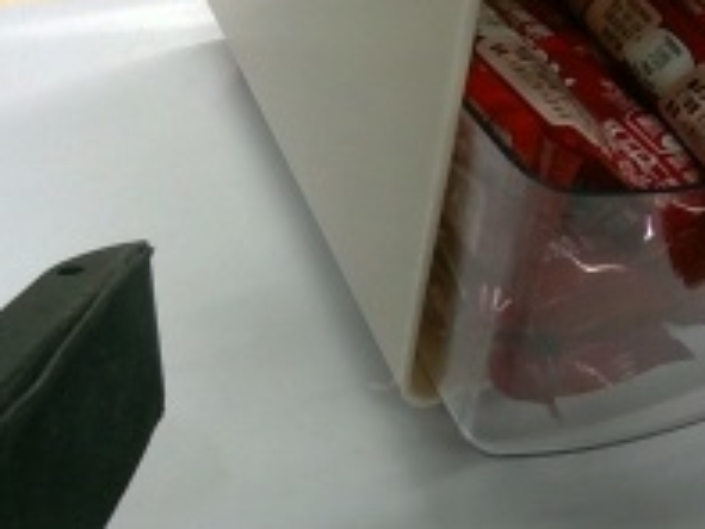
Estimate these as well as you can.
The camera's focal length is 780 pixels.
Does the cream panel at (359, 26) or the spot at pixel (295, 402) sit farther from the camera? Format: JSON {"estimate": "spot at pixel (295, 402)"}
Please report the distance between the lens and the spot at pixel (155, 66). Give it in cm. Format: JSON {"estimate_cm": 23.2}
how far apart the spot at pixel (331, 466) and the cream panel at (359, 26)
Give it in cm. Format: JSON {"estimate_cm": 8.6}
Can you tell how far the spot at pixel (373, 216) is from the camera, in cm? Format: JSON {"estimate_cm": 12.6}
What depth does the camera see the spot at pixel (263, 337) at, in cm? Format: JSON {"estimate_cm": 16.8}
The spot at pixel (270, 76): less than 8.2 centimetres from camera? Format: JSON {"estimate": false}
